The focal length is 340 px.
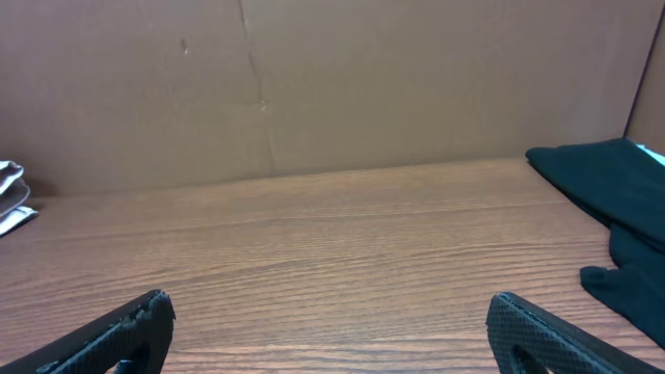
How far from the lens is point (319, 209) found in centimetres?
51.8

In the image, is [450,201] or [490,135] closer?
[450,201]

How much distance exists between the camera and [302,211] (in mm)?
516

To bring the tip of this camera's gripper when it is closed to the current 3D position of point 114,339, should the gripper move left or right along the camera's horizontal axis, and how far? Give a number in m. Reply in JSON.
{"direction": "left", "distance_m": 0.045}

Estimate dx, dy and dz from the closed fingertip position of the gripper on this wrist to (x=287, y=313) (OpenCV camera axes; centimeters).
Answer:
(-4.2, 9.2, 24.0)

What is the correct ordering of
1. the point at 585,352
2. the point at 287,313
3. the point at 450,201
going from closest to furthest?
1. the point at 585,352
2. the point at 287,313
3. the point at 450,201

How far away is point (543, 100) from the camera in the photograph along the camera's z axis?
0.59 metres

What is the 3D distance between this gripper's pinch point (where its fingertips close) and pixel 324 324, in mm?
244

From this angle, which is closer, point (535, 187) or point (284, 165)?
point (535, 187)

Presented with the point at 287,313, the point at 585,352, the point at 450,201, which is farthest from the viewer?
the point at 450,201

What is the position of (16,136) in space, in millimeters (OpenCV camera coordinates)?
(-563, -88, 600)

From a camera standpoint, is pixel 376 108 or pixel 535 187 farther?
pixel 376 108

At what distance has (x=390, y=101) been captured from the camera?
587 millimetres

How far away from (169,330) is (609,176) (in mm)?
590

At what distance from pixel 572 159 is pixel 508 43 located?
0.698 feet

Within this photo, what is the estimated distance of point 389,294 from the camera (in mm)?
345

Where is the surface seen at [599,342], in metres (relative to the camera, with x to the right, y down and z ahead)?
(0.051, 0.030, 0.064)

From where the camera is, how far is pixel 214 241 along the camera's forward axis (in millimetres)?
465

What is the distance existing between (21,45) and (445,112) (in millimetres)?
699

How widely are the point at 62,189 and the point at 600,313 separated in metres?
0.85

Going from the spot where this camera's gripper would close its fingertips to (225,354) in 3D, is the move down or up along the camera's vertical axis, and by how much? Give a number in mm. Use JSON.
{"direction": "down", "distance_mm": 116}

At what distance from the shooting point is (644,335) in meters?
0.28

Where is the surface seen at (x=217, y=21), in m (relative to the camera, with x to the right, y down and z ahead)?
(-0.172, -0.254, 0.516)

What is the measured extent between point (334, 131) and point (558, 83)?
0.40 metres

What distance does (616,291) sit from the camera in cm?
31.0

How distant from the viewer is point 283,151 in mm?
626

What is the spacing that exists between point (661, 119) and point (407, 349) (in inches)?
24.81
